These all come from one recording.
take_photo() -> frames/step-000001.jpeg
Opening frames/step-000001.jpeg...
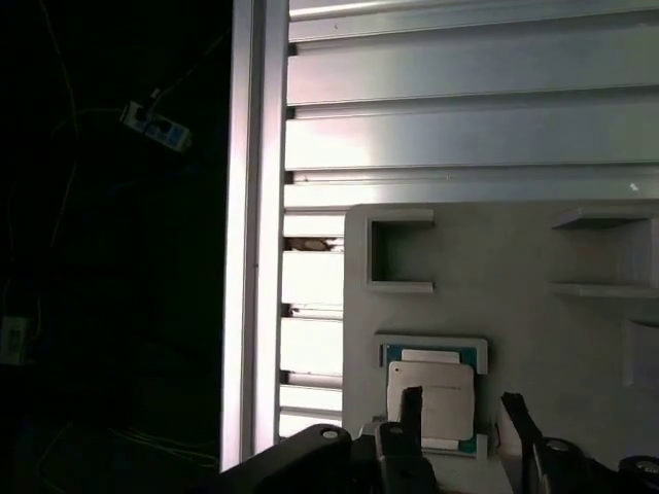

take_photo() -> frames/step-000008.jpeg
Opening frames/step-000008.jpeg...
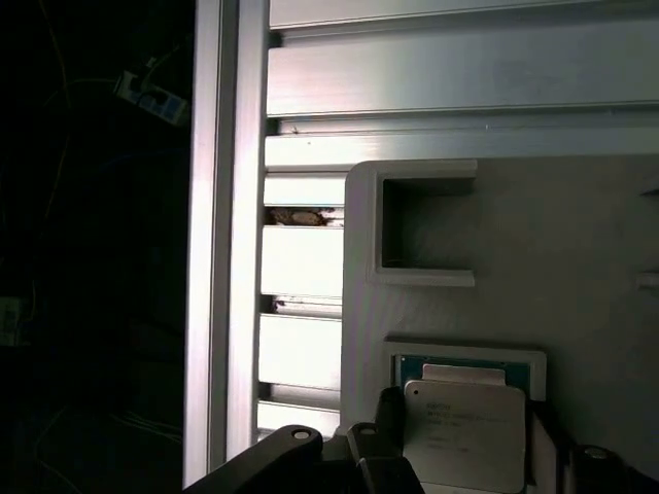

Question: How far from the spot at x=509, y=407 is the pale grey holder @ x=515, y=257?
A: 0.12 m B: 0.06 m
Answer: B: 0.06 m

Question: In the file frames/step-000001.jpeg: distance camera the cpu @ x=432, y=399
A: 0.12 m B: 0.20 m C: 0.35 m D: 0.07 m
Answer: B: 0.20 m

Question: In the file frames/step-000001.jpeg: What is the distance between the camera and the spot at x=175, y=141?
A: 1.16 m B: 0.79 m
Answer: A: 1.16 m

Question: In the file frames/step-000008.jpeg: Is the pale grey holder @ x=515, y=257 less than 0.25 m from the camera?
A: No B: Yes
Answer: B: Yes

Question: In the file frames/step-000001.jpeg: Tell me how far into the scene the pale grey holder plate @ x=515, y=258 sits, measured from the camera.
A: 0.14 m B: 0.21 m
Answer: B: 0.21 m

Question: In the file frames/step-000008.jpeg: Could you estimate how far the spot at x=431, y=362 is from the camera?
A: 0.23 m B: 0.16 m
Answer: B: 0.16 m

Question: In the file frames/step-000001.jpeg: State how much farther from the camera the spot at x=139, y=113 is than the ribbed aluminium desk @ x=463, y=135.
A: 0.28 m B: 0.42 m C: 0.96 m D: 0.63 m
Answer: C: 0.96 m

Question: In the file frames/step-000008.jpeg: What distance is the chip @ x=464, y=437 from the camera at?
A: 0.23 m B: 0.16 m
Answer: B: 0.16 m

